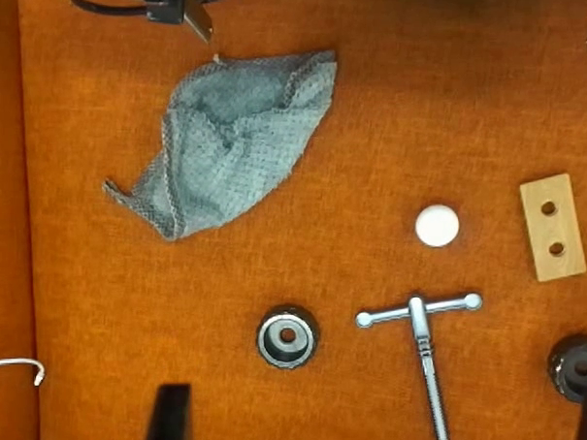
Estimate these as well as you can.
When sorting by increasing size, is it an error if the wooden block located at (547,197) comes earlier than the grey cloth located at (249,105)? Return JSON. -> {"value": "no"}
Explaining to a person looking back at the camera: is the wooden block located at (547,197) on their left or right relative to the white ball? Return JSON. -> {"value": "left"}
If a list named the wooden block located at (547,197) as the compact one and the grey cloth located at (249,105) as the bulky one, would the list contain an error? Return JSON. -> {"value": "no"}
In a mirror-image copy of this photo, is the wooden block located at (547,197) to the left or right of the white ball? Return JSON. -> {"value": "left"}
